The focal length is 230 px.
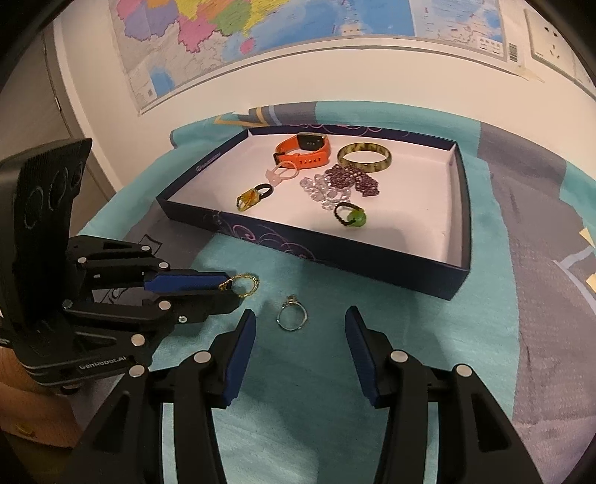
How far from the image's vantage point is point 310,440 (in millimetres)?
86

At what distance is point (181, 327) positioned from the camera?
144 mm

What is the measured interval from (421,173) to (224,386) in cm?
24.5

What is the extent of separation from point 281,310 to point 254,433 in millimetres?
77

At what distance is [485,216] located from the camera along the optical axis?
0.496 feet

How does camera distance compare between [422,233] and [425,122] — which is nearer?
[422,233]

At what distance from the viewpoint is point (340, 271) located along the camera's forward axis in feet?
0.49

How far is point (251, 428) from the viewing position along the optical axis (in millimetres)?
94

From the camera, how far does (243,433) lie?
93 millimetres

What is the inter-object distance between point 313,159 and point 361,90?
17.1 centimetres

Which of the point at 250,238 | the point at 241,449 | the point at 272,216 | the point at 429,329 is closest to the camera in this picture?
the point at 241,449

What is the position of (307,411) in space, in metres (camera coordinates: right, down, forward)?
(0.004, 0.078, 0.097)

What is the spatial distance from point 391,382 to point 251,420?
79 mm

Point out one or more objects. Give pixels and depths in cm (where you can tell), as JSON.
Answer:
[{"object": "teal bedspread", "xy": [316, 391], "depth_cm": 10.4}, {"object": "navy tray", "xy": [373, 257], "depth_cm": 12.3}, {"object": "silver ring", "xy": [292, 316]}]

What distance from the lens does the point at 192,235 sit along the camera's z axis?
21.0 centimetres

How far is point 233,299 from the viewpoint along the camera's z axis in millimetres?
141

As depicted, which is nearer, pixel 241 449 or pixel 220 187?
pixel 241 449

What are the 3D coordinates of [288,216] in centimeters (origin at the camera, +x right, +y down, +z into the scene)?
(-0.9, -3.5, 19.5)
